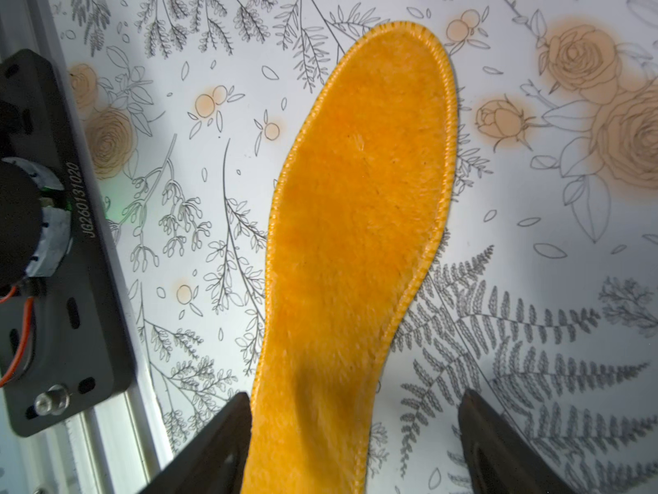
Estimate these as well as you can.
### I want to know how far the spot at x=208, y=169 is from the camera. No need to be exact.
Maybe 149 millimeters.

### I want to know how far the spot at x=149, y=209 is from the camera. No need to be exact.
Maybe 157 millimeters.

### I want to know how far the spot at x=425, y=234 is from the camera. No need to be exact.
Maybe 114 millimeters.

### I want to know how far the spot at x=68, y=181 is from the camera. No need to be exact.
Maybe 163 millimeters.

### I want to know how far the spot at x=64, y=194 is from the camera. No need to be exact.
Maybe 160 millimeters.

